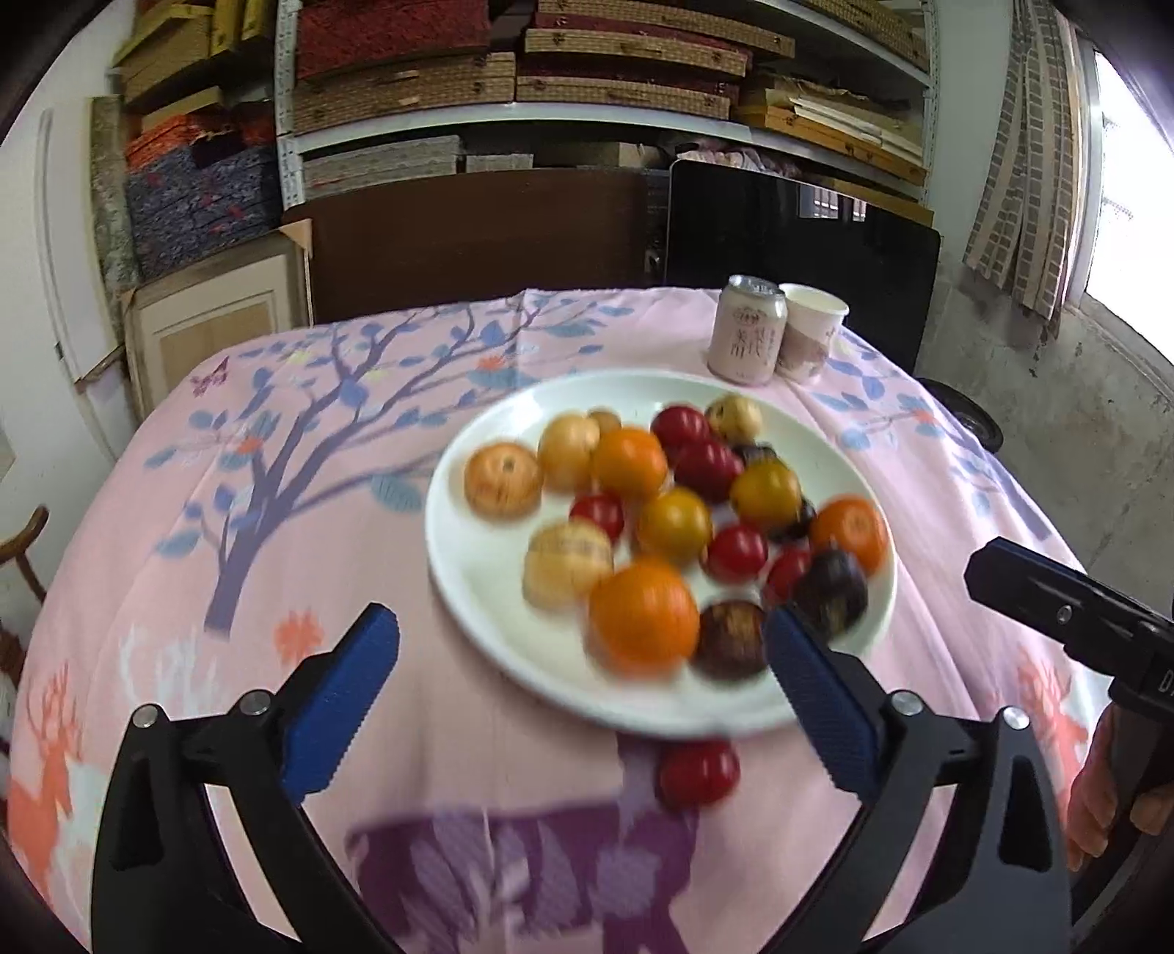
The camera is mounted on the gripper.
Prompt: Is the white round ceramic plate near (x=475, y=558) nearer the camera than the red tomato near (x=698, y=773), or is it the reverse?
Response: The red tomato.

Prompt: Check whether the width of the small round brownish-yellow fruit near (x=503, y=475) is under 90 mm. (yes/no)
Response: Yes.

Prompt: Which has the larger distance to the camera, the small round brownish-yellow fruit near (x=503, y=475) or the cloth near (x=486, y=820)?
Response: The small round brownish-yellow fruit.

